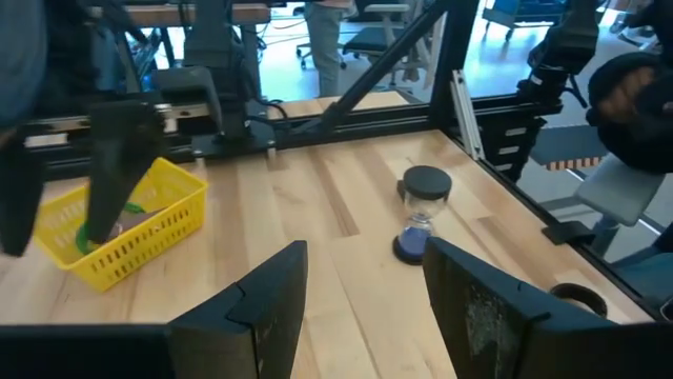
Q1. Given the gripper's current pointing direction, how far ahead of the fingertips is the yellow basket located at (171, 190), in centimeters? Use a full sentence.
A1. The forward offset of the yellow basket located at (171, 190) from the gripper's fingertips along the approach axis is 30.2 cm.

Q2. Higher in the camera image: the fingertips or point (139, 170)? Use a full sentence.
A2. In the camera image, point (139, 170) appears higher than the fingertips.

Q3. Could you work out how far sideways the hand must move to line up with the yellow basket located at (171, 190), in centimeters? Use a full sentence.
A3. To line the gripper up with the yellow basket located at (171, 190), it needs to move 22.0 cm left.

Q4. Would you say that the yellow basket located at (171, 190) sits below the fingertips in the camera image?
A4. No.

